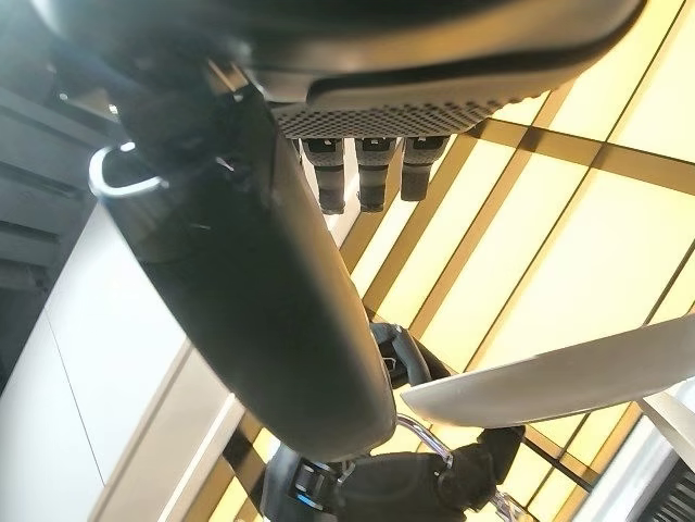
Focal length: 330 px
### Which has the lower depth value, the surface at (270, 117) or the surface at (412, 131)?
surface at (270, 117)

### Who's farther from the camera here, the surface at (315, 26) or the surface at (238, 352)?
surface at (238, 352)

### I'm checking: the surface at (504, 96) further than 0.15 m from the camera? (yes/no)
No.

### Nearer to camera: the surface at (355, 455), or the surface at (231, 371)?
surface at (231, 371)

